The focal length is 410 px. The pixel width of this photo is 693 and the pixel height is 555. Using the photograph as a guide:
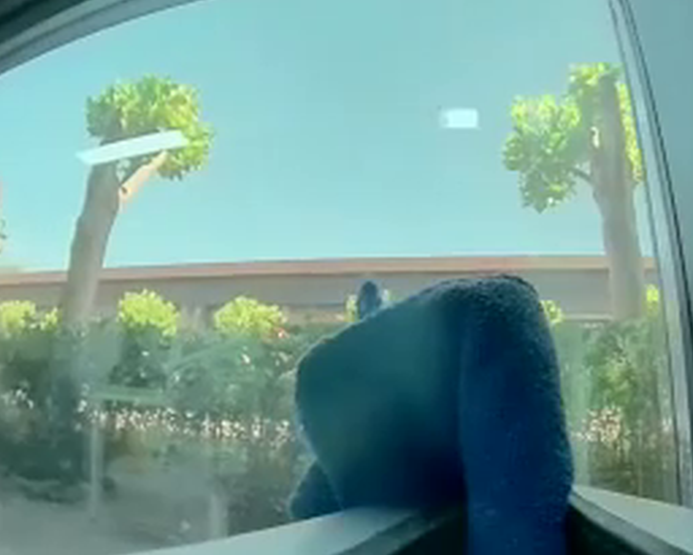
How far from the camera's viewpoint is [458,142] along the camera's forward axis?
212 millimetres

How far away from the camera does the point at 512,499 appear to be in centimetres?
8.1

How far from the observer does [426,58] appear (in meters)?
0.222

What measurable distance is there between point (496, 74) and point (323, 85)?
0.101 meters

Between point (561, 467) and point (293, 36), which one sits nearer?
point (561, 467)

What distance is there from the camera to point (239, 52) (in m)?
0.262

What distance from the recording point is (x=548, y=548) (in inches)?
2.97

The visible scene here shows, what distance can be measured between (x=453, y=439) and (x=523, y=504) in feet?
0.079

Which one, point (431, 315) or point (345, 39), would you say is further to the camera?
point (345, 39)

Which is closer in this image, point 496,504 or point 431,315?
point 496,504

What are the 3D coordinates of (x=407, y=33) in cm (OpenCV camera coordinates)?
(2.7, -14.5, 22.6)

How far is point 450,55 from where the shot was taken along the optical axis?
217 mm

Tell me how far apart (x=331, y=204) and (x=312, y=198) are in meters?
0.011

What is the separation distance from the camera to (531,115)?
20.0 centimetres

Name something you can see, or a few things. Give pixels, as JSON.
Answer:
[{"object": "window glass", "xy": [250, 261]}]

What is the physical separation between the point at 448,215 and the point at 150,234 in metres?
0.183

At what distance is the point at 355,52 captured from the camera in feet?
0.777

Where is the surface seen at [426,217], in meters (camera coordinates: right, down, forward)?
(0.041, -0.032, 0.218)
